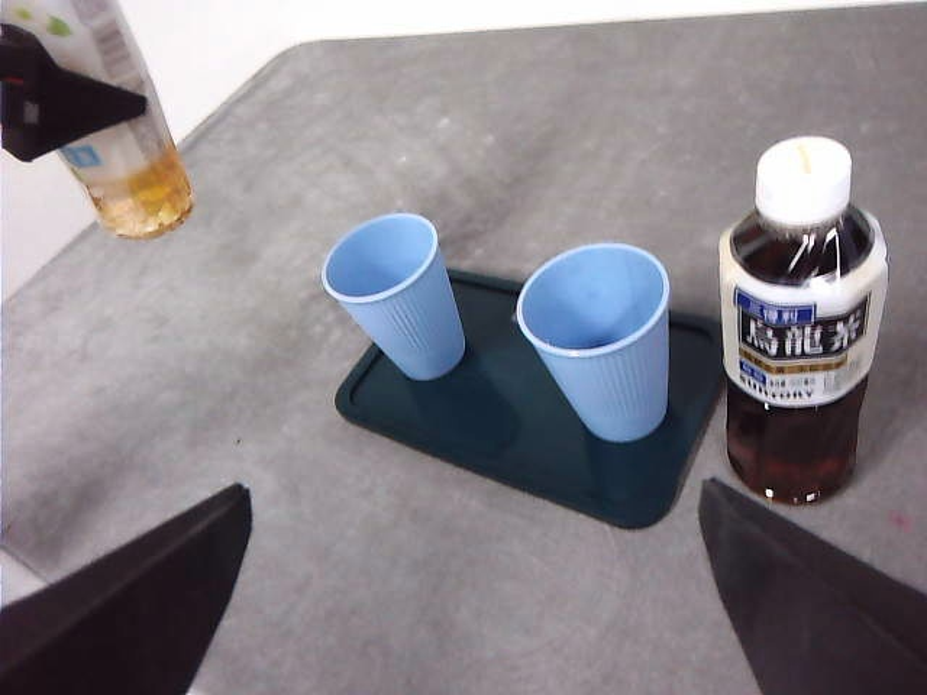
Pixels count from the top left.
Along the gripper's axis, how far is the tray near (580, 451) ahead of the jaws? Moving straight along its axis, the tool tip reaches the level of the tray near (580, 451) after 26.1 centimeters.
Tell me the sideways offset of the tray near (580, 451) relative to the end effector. The lateral offset of the tray near (580, 451) from the gripper fingertips is 6.7 centimeters right.
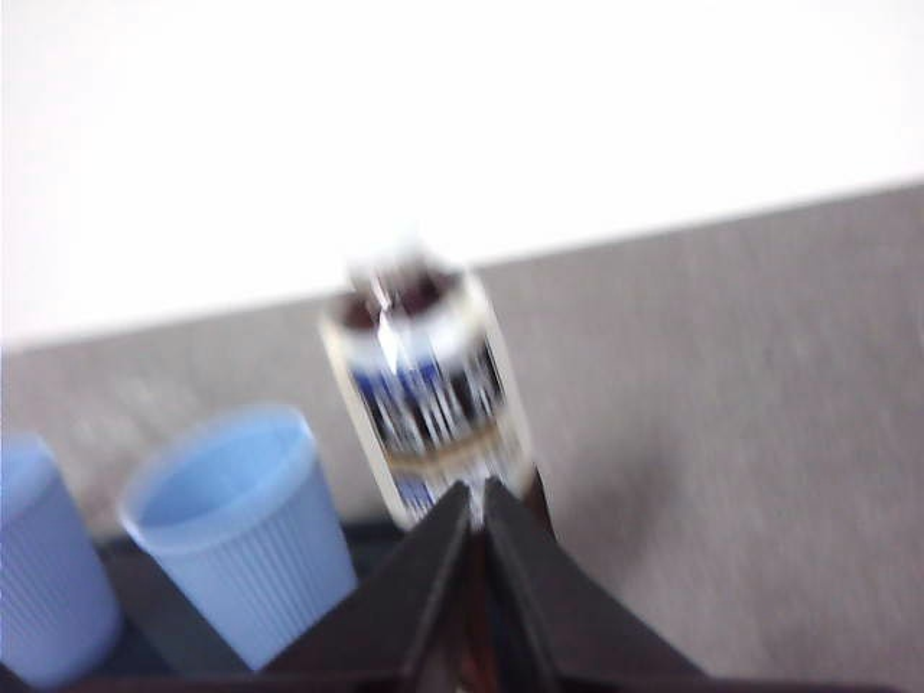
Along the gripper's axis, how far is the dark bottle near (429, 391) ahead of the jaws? Moving straight along its axis, the tool tip reaches the level of the dark bottle near (429, 391) after 8.4 centimeters.
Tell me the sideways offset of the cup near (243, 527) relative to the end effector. The lateral offset of the cup near (243, 527) from the gripper fingertips is 9.1 centimeters left.
